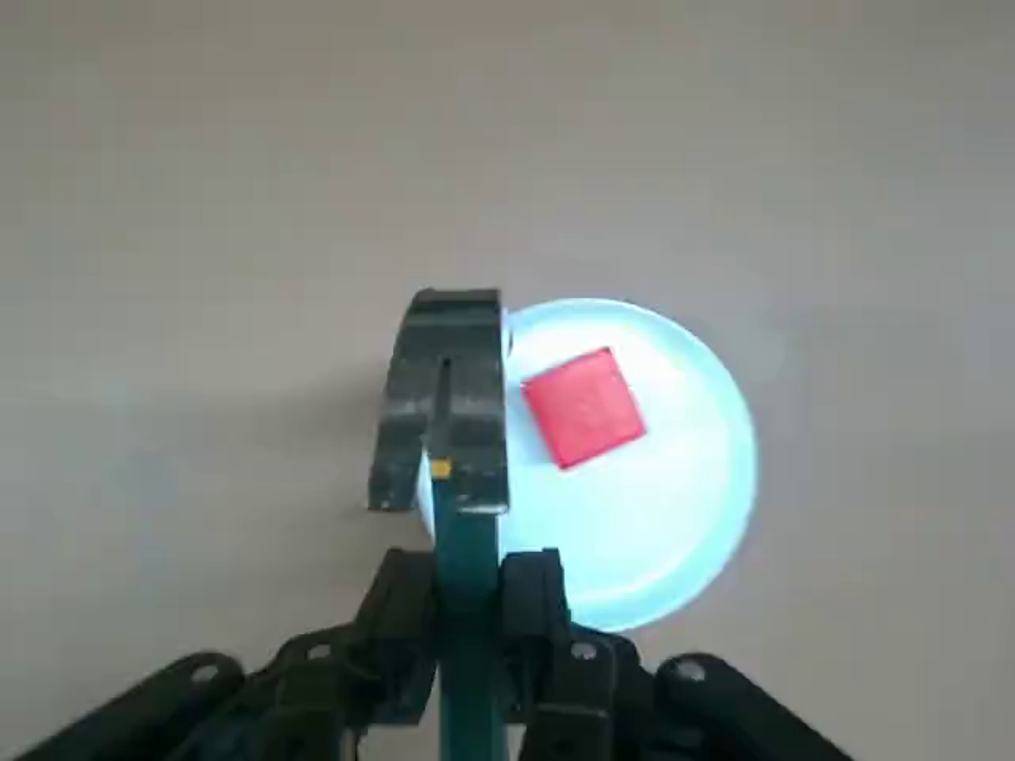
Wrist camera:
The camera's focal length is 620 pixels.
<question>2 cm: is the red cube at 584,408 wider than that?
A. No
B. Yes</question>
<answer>B</answer>
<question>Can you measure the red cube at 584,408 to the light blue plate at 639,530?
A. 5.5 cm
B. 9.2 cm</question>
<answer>B</answer>
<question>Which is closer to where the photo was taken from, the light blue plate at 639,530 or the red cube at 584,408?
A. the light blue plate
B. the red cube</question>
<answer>B</answer>
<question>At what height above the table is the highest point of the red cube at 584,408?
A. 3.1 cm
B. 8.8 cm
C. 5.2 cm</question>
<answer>C</answer>
